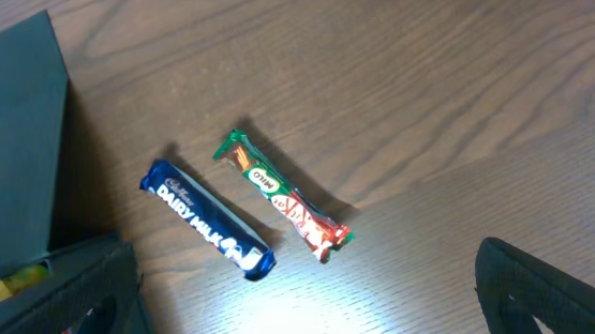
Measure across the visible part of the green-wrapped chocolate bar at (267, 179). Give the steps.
True span: about 13.4 cm
Endpoints: (226, 139), (338, 248)
Apparent span = sqrt((338 - 226)^2 + (248 - 139)^2) = 156 px
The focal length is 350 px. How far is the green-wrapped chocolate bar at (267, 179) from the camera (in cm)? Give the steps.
Depth = focal length * true span / apparent span = 350 * 13.4 / 156 = 30.1 cm
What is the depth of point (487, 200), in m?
0.293
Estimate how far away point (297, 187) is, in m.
0.317
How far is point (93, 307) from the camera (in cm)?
7.7
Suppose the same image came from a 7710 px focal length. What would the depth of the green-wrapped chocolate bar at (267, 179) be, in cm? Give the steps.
Depth = focal length * true span / apparent span = 7710 * 13.4 / 156 = 662.3 cm
